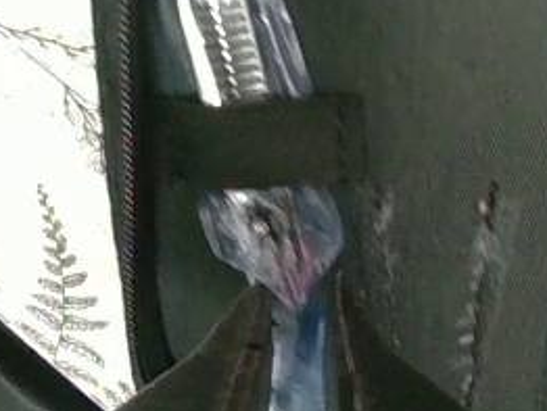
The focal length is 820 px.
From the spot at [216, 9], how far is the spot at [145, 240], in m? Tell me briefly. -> The distance from the spot at [216, 9] to the spot at [145, 240] is 0.049 m.
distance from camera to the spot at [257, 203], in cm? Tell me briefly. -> The z-distance from the camera to the spot at [257, 203] is 15.4 cm.
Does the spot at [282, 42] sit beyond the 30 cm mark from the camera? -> nope
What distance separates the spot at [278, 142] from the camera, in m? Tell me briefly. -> The range from the camera to the spot at [278, 142] is 0.149 m.
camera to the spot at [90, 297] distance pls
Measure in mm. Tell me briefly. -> The depth of the spot at [90, 297] is 177 mm.
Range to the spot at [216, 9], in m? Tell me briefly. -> The spot at [216, 9] sits 0.141 m from the camera.
